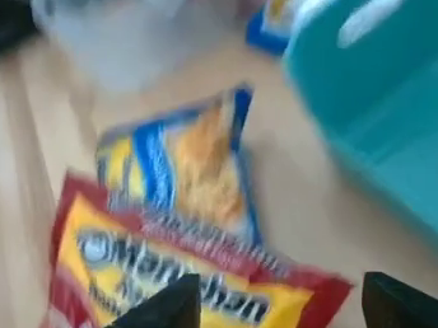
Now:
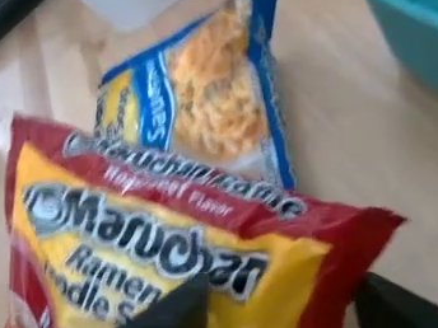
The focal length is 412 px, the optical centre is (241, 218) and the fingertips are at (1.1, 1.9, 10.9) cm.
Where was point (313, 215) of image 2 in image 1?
[300, 274]
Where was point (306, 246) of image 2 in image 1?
[294, 294]
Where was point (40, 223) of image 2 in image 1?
[90, 258]
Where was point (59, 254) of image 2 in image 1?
[108, 283]
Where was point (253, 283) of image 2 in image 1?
[256, 313]
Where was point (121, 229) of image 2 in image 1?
[156, 267]
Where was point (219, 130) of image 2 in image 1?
[212, 204]
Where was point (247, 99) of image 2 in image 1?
[232, 185]
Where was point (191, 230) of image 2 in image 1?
[212, 274]
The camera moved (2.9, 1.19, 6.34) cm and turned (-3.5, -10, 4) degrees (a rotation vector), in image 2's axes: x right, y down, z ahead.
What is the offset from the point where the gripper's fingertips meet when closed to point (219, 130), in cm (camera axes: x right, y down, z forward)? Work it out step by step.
Same point in image 1: (212, 204)
Lens distortion: small
Corrected for the turn = (212, 204) rotated by (3.5, 10, -4) degrees = (282, 178)
Shift in x = 282 - 219 = 63 px
Pixels from centre = 282 - 241 = 41 px
Depth = (focal length * move right - pixels from centre * move ahead) / shift = (412 * 2.9 - 41 * 6.34) / 63 = (1194.8 - 259.94) / 63 = 934.86 / 63 = 14.8 cm
Right of the camera = (x - centre x) * depth / focal length = (219 - 241) * 14.8 / 412 = -0.8 cm
Down from the camera = (y - centre y) * depth / focal length = (130 - 218) * 14.8 / 412 = -3.2 cm
Offset = (right, down, depth) - fingertips = (-0.8, -3.2, 14.8) - (1.1, 1.9, 10.9) = (-1.9, -5.1, 3.9) cm
Between the fingers? no
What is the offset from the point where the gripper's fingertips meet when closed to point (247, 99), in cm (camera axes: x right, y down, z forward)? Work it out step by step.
Same point in image 1: (232, 185)
Lens distortion: small
Corrected for the turn = (232, 185) rotated by (3.5, 10, -4) degrees = (301, 157)
Shift in y = 157 - 99 = 58 px
Pixels from centre = 157 - 218 = -61 px
Depth = (focal length * move down - pixels from centre * move ahead) / shift = (412 * 1.19 - (-61) * 6.34) / 58 = (490.28 - (-386.74)) / 58 = 877.02 / 58 = 15.1 cm
Right of the camera = (x - centre x) * depth / focal length = (247 - 241) * 15.1 / 412 = 0.2 cm
Down from the camera = (y - centre y) * depth / focal length = (99 - 218) * 15.1 / 412 = -4.4 cm
Offset = (right, down, depth) - fingertips = (0.2, -4.4, 15.1) - (1.1, 1.9, 10.9) = (-0.9, -6.3, 4.2) cm
Between the fingers? no
